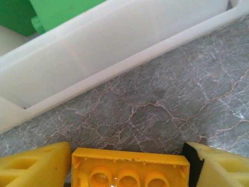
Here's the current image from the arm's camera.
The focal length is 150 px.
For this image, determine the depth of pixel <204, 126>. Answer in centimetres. Pixel <204, 126> sits about 9.1 centimeters away.
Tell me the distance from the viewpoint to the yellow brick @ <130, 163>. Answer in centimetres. The camera is 7.9 centimeters from the yellow brick @ <130, 163>.
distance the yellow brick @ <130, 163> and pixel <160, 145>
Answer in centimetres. approx 2.4 centimeters
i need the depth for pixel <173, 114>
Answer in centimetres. Roughly 9.2 centimeters.
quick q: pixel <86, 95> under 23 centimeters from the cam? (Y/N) Y
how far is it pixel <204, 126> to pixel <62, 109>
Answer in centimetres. Close to 8.8 centimeters.
